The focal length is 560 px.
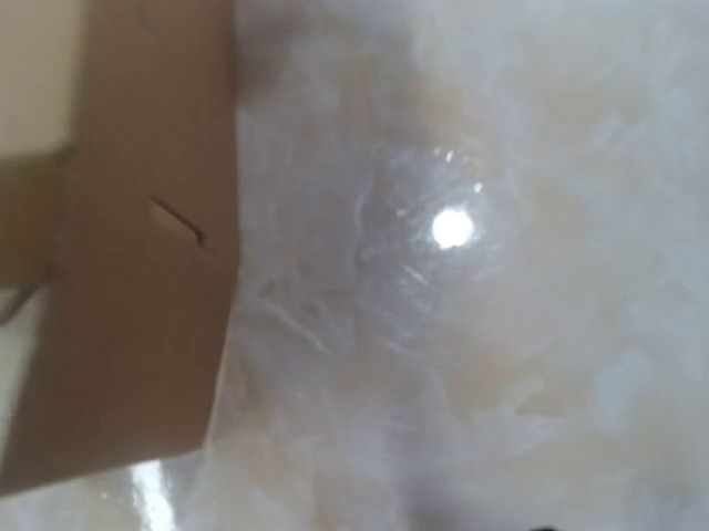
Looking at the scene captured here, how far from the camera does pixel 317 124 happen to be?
179 mm

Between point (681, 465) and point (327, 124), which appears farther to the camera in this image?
point (327, 124)

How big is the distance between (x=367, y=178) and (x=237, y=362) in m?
0.069

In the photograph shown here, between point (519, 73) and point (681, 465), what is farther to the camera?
point (519, 73)

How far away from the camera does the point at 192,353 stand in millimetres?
141

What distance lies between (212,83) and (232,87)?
24 millimetres

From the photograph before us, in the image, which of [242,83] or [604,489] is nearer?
[604,489]

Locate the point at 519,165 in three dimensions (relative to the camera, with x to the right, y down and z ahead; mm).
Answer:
(52, -31, 168)

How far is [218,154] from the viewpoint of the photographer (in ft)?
0.514

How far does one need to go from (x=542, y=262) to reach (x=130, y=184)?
115mm

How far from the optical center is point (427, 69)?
0.179 meters

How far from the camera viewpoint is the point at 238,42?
190 millimetres

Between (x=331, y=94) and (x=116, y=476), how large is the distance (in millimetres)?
141

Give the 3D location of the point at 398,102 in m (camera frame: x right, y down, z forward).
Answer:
(0.016, -0.053, 0.178)

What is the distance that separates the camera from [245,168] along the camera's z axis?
0.588 ft

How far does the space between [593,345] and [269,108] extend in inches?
4.95

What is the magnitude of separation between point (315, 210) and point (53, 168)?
9.7 cm

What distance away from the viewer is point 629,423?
0.488ft

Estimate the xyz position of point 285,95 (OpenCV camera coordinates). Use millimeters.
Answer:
(-21, -57, 183)

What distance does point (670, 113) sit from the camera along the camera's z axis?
6.54 inches

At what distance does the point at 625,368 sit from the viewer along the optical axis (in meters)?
0.152
